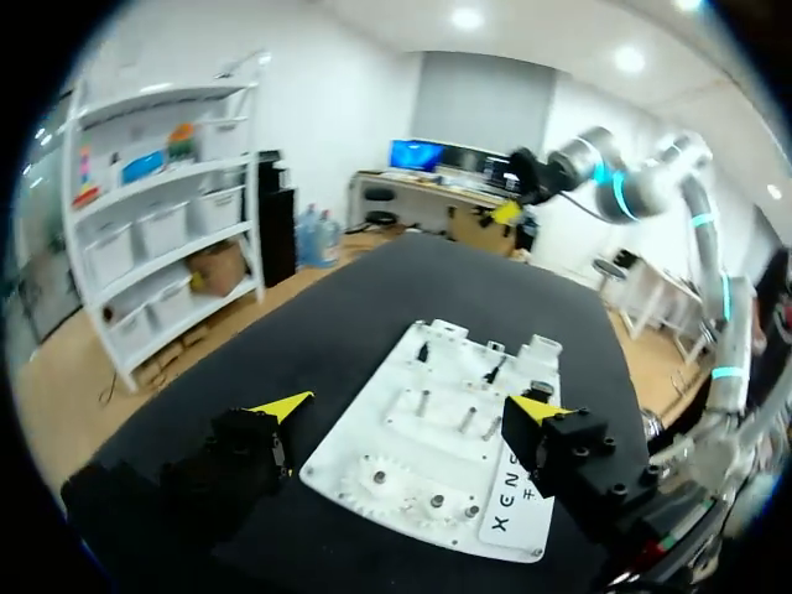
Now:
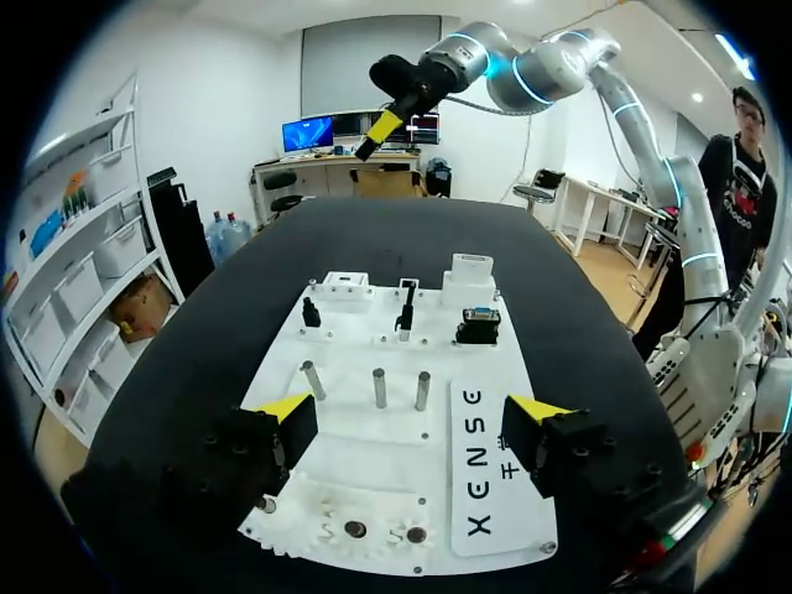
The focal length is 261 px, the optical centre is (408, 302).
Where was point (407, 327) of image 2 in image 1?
[491, 382]
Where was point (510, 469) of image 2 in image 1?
[529, 493]
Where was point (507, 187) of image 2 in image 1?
[588, 255]
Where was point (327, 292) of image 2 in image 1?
[432, 336]
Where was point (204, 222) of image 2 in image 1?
[297, 210]
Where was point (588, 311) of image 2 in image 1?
[619, 401]
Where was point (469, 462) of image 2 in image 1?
[506, 481]
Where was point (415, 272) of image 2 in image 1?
[501, 338]
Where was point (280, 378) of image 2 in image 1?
[386, 393]
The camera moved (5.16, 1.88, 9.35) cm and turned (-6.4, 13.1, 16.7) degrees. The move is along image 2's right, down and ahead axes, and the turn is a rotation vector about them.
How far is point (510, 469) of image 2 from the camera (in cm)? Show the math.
In image 1: (529, 493)
Lens distortion: too large to triangulate
Estimated depth ≈ 14.6 cm
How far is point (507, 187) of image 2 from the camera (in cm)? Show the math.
In image 1: (588, 255)
Lens distortion: too large to triangulate
Estimated depth ≈ 256.5 cm
